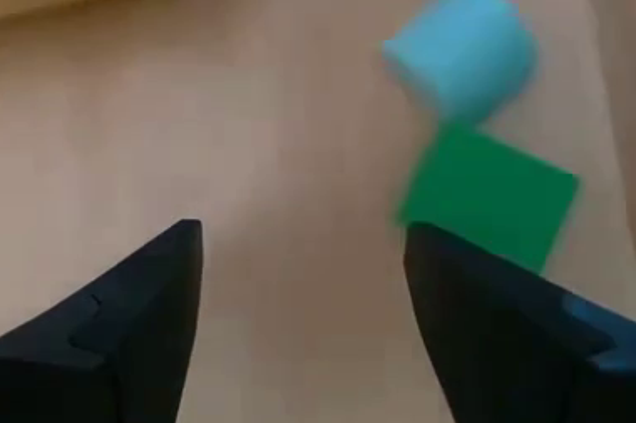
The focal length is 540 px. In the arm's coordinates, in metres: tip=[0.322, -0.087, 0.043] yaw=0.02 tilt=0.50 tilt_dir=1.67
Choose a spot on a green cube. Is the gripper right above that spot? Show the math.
Green cube: at (487, 196)
Spot straight below the gripper: (298, 250)
Gap right in the picture ≈ 0.046 m
Gap up in the picture ≈ 0.014 m
Picture right, in the arm's axes = (cos(yaw), sin(yaw)) = (cos(0.02), sin(0.02)) = (1.000, 0.020)
Picture up, in the arm's axes = (-sin(yaw), cos(yaw)) = (-0.020, 1.000)
Move = gap right × picture right + gap up × picture up = 0.046 × (1.000, 0.020) + 0.014 × (-0.020, 1.000) = (0.046, 0.015) m
Target = tip + move = (0.322, -0.087) + (0.046, 0.015) = (0.368, -0.072) m
Length of the move = √(0.046² + 0.015²) = 0.048 m
Lined up (within 0.02 m)? 0.048 ≥ 0.02, so no
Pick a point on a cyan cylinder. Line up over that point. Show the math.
Cyan cylinder: at (464, 49)
Spot straight below the gripper: (298, 250)
Gap right in the picture ≈ 0.044 m
Gap up in the picture ≈ 0.053 m
Picture right, in the arm's axes = (cos(yaw), sin(yaw)) = (cos(0.02), sin(0.02)) = (1.000, 0.020)
Picture up, in the arm's axes = (-sin(yaw), cos(yaw)) = (-0.020, 1.000)
Move = gap right × picture right + gap up × picture up = 0.044 × (1.000, 0.020) + 0.053 × (-0.020, 1.000) = (0.043, 0.054) m
Target = tip + move = (0.322, -0.087) + (0.043, 0.054) = (0.365, -0.033) m
Length of the move = √(0.043² + 0.054²) = 0.069 m
Already lined up (within 0.02 m)? 0.069 ≥ 0.02, so no
